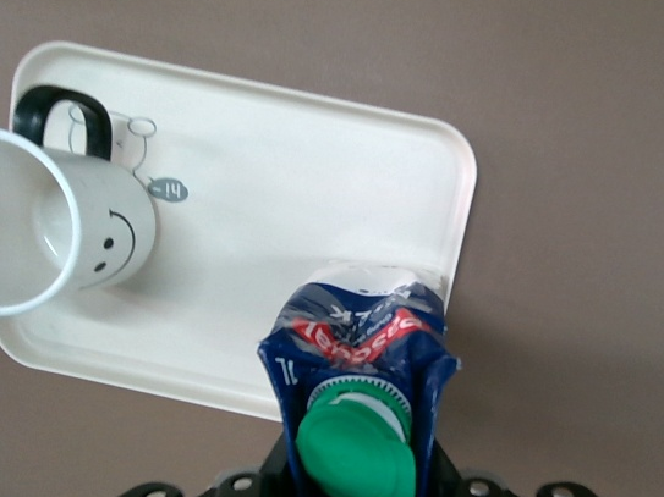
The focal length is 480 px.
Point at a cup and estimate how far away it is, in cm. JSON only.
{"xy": [77, 214], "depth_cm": 23.6}
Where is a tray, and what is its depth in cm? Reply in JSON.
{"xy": [275, 183], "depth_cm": 31.8}
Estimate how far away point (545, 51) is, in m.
0.306
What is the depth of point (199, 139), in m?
0.316
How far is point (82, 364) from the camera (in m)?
0.336
